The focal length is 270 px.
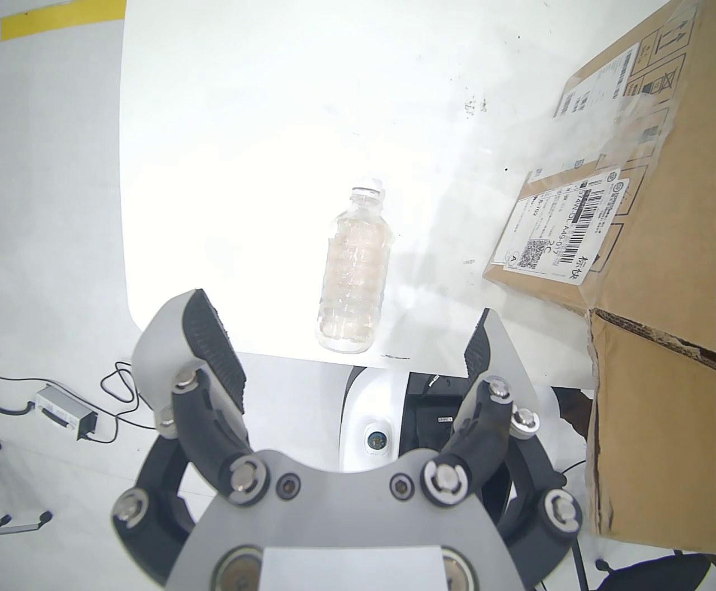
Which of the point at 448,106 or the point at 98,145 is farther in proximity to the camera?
the point at 98,145

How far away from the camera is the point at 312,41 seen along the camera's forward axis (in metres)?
0.271

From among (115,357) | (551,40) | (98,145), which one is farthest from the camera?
(115,357)

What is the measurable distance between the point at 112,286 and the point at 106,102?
2.212 ft

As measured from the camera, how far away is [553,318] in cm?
32.1

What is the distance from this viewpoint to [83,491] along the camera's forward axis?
47.84 inches

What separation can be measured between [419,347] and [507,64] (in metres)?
0.331

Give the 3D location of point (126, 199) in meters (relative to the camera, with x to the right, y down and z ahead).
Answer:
(-0.277, -0.123, 0.319)

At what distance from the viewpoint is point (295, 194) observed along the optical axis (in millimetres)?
307

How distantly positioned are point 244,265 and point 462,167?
0.278 meters

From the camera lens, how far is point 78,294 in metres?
1.009

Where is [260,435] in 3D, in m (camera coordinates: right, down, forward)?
(-0.365, 0.570, 1.092)

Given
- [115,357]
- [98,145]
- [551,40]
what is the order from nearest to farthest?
[551,40] < [98,145] < [115,357]

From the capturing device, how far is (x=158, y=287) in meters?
0.340

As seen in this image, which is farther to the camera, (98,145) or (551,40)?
(98,145)

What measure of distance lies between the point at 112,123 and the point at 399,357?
1.281 metres

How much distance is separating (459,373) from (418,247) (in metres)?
0.172

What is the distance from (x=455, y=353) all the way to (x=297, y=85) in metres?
0.362

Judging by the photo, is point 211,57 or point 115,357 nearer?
point 211,57

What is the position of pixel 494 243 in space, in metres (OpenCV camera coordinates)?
(0.170, -0.063, 0.307)

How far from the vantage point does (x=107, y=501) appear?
1218mm

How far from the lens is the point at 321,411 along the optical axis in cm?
106.3

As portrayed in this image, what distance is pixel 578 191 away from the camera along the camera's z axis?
19.9cm
